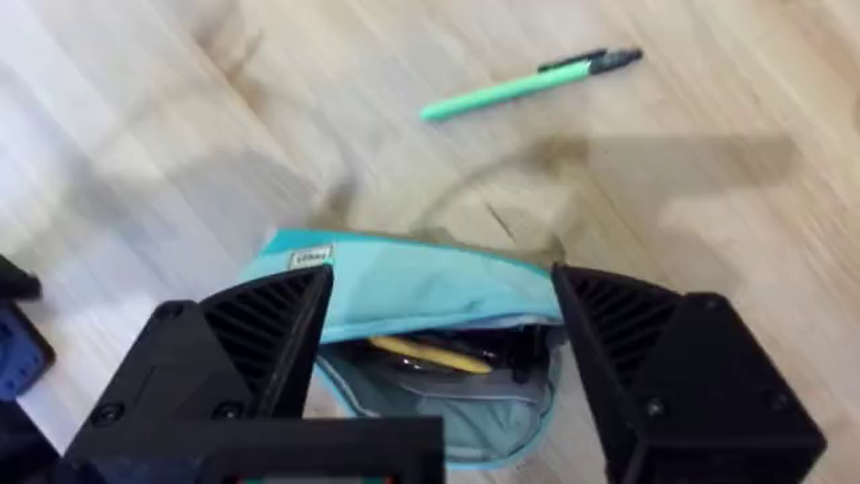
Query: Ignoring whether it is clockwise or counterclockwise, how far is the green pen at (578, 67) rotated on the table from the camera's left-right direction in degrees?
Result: 15 deg.
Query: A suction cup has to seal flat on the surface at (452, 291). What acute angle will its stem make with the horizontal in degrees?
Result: 36 deg.
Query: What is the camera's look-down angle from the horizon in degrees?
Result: 75 deg.
